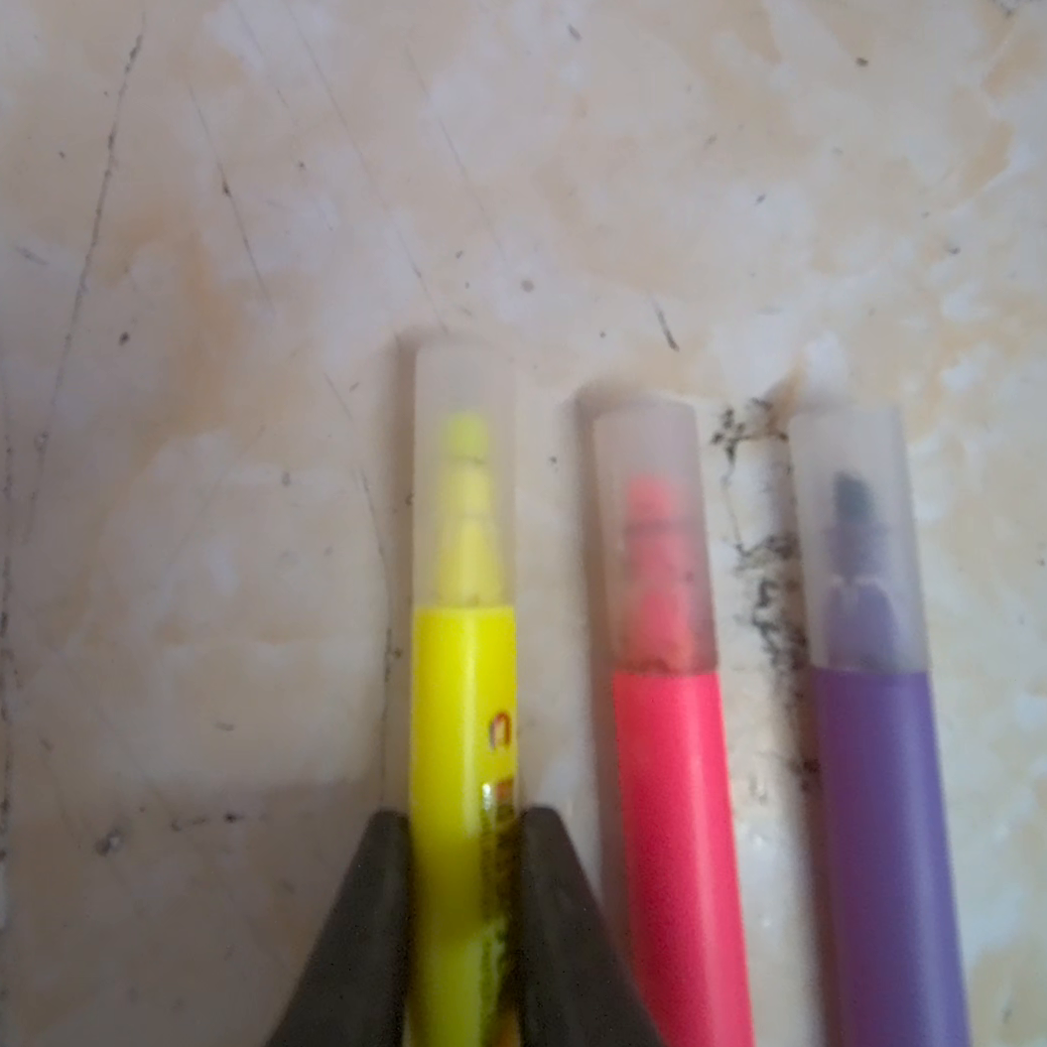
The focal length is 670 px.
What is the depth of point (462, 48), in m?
0.115
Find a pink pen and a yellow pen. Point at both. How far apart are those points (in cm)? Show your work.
Pink pen: pixel (670, 734), depth ≈ 9.0 cm
Yellow pen: pixel (458, 706), depth ≈ 8.8 cm
Gap in the image plane ≈ 2.9 cm
Depth gap = 9.0 - 8.8 = 0.2 cm
Distance = sqrt(gap in the image plane^2 + depth gap^2) = sqrt(2.9^2 + 0.2^2) = 2.9 cm
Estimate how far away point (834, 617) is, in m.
0.097
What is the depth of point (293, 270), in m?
0.109
